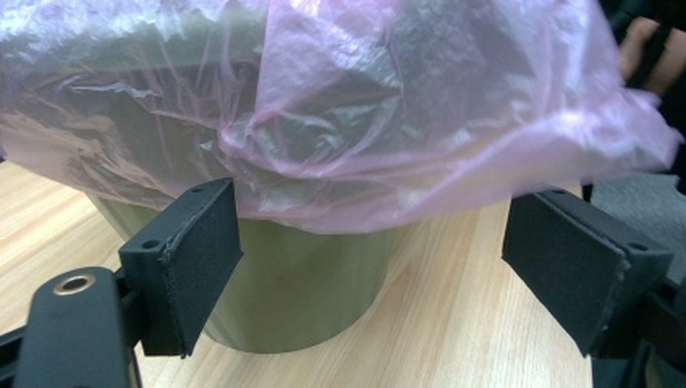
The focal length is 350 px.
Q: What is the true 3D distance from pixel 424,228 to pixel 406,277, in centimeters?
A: It's about 5.6 cm.
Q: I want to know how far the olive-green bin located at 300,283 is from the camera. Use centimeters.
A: 17.6 cm.
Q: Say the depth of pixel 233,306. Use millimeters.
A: Pixel 233,306 sits about 184 mm away.
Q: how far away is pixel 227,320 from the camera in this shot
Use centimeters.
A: About 19.7 cm.
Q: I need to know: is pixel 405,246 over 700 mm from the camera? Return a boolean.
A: False
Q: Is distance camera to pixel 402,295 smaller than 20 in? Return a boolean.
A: True
